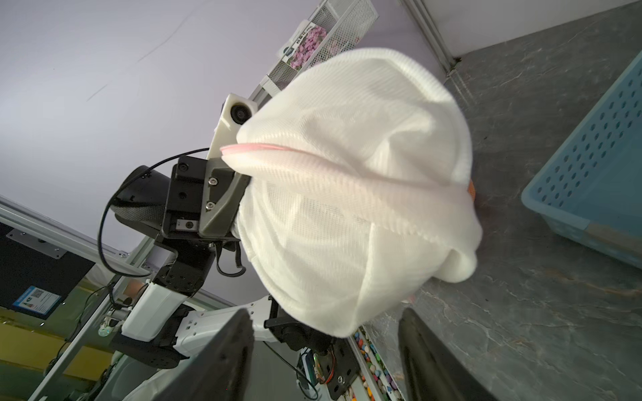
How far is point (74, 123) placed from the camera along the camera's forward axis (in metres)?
0.50

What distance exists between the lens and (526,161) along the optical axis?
369mm

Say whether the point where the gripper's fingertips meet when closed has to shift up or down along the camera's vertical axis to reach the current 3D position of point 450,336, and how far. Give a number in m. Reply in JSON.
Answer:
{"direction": "down", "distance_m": 0.136}

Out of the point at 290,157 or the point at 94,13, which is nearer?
the point at 290,157

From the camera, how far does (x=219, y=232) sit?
185 millimetres

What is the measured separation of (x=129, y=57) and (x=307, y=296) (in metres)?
0.66

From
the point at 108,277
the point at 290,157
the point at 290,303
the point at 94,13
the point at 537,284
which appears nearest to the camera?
the point at 290,157

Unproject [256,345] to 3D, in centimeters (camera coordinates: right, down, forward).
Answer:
(-18.7, 40.0, 64.0)

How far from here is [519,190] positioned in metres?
0.35

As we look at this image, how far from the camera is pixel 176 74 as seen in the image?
0.53m

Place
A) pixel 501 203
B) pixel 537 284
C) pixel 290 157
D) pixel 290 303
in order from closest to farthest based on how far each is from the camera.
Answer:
pixel 290 157, pixel 290 303, pixel 537 284, pixel 501 203

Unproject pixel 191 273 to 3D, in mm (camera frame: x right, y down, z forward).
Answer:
(-168, 94, 287)

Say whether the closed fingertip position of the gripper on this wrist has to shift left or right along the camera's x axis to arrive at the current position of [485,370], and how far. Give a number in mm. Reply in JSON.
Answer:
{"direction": "right", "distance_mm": 196}

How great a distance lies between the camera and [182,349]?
396mm

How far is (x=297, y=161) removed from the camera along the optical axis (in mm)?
104

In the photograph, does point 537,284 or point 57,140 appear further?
point 57,140

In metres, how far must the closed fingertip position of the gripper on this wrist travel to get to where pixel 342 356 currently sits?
0.39

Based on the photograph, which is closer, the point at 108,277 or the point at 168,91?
the point at 168,91

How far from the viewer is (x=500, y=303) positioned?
296 millimetres

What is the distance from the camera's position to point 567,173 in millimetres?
271

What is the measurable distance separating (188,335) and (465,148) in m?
0.49

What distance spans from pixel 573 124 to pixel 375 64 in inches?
16.94

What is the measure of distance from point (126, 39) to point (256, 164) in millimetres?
619

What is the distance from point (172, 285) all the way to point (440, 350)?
1.083 ft

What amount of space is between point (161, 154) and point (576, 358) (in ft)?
2.57

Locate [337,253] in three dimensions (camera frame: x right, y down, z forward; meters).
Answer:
(0.008, 0.028, 0.114)

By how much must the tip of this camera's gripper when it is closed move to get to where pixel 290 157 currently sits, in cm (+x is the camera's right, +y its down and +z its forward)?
(-1.6, -6.7, 1.2)
